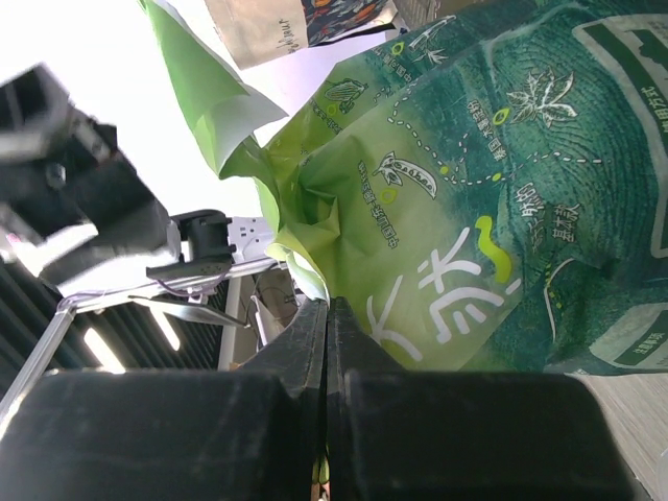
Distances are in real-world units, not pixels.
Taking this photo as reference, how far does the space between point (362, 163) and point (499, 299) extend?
0.235ft

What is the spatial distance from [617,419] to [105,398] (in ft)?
1.222

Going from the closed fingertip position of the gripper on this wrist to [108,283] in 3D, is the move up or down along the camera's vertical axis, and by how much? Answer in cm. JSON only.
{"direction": "down", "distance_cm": 6.8}

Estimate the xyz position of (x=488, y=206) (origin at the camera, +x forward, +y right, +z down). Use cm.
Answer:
(13.4, 5.0, -1.4)

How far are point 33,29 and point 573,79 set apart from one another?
0.877m

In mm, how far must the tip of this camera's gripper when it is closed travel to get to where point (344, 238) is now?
23

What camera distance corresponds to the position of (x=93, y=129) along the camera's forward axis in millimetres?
287

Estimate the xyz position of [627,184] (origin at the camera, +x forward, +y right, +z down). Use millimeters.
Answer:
(114, 82, -19)

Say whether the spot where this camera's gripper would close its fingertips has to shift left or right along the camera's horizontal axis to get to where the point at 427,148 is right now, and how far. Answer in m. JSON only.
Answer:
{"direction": "right", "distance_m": 0.037}

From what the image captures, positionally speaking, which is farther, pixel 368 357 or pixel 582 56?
pixel 582 56

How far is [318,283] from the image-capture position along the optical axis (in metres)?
0.137

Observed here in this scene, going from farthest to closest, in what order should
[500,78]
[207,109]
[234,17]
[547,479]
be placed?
[234,17]
[500,78]
[207,109]
[547,479]

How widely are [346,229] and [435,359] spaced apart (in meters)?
0.056

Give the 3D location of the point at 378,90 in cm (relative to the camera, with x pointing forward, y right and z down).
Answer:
(19.4, 2.0, -7.6)

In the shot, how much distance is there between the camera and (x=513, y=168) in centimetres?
13.2

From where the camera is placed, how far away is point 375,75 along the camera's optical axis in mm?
196

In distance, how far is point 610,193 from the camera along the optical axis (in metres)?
0.115

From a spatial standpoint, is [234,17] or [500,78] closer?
[500,78]

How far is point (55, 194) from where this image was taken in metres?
0.290

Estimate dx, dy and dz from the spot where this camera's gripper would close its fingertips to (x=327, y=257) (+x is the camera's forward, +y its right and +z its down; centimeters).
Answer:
(0.1, 0.0, -1.5)

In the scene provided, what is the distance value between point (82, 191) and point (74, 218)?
2.3cm

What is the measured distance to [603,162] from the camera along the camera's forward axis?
116 millimetres

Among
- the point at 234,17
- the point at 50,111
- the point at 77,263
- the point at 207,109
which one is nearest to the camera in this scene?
the point at 207,109

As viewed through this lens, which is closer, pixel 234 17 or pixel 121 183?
pixel 121 183

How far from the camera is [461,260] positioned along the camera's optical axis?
0.437ft

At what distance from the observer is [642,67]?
0.122 m
